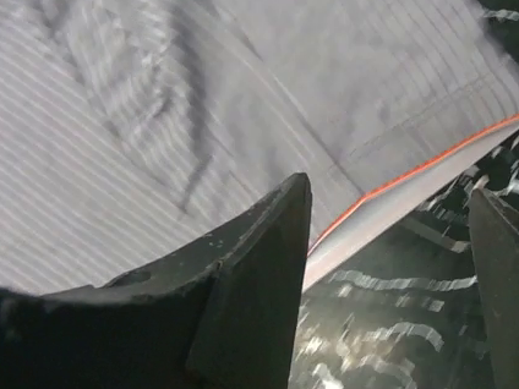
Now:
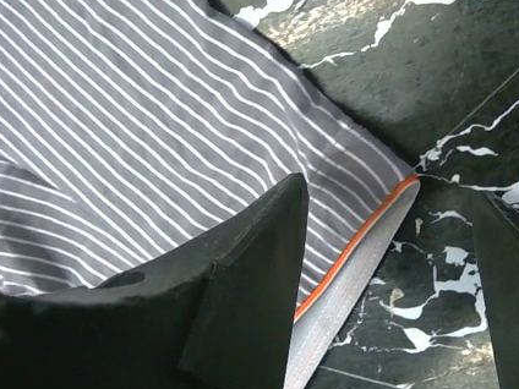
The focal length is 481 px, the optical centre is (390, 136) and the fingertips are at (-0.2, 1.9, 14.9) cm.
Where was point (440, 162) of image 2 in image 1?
out of view
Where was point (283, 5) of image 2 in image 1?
out of view
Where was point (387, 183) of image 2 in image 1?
[515, 107]
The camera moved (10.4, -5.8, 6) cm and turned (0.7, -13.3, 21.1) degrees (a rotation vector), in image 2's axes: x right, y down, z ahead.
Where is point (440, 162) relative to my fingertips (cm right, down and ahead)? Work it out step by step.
Same point in image 1: out of view, so can't triangulate
Estimated depth ≈ 15.5 cm
Right of the camera = (x - centre x) * depth / focal length = (440 - 390) * 15.5 / 481 = 1.6 cm
Down from the camera = (y - centre y) * depth / focal length = (162 - 136) * 15.5 / 481 = 0.8 cm
Offset = (right, down, depth) - fingertips = (1.6, 0.8, 15.5) - (-0.2, 1.9, 14.9) = (1.8, -1.1, 0.6) cm
Between the fingers? maybe
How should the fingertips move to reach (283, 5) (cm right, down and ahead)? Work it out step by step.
Same point in image 1: out of view, so can't triangulate
Estimated depth ≈ 16.6 cm
Right of the camera = (x - centre x) * depth / focal length = (283 - 390) * 16.6 / 481 = -3.7 cm
Down from the camera = (y - centre y) * depth / focal length = (5 - 136) * 16.6 / 481 = -4.5 cm
Offset = (right, down, depth) - fingertips = (-3.7, -4.5, 16.6) - (-0.2, 1.9, 14.9) = (-3.5, -6.4, 1.7) cm
Between the fingers? no
